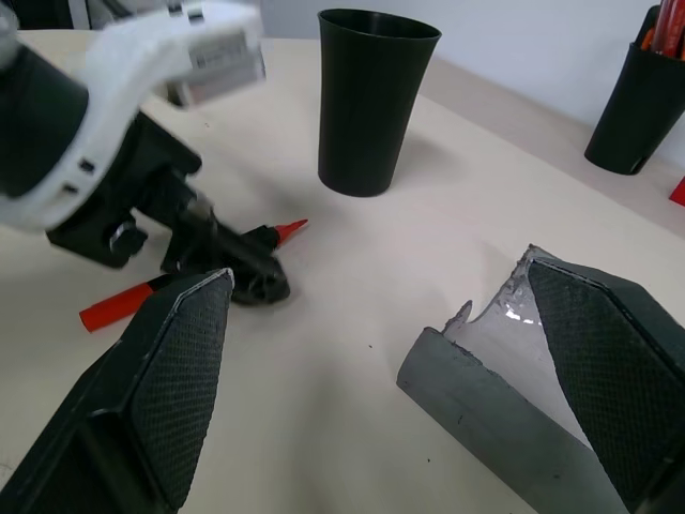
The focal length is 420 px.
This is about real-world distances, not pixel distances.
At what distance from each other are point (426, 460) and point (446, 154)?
11.99 inches

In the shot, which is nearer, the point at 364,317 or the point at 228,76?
the point at 228,76

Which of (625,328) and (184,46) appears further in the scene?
(184,46)

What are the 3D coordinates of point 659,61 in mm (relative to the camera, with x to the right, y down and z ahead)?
(296, -179, 381)

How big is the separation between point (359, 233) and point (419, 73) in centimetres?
10.7

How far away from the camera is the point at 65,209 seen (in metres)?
0.14

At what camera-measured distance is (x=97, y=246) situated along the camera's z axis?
16.8cm

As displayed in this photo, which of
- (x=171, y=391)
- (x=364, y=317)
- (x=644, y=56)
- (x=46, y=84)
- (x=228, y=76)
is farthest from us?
(x=644, y=56)

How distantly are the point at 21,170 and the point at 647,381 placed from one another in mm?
169

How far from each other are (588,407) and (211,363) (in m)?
0.07

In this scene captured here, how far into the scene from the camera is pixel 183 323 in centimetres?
7.3

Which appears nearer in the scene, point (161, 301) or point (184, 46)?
point (161, 301)

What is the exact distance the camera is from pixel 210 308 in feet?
0.29

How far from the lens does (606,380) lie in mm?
73

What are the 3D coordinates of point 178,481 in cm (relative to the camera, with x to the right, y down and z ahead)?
(-2.6, 3.7, 6.8)

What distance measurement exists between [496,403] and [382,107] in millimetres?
188

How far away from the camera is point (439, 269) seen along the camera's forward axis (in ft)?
0.85

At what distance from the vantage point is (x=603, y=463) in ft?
0.24

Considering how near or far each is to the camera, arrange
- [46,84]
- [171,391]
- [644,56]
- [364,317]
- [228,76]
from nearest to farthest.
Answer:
[171,391] < [46,84] < [228,76] < [364,317] < [644,56]

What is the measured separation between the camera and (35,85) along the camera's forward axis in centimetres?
12.7

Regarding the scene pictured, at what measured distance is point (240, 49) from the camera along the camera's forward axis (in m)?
0.16

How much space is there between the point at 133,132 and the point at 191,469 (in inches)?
5.08

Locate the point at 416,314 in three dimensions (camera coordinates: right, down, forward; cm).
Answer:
(4.2, 3.1, 22.4)
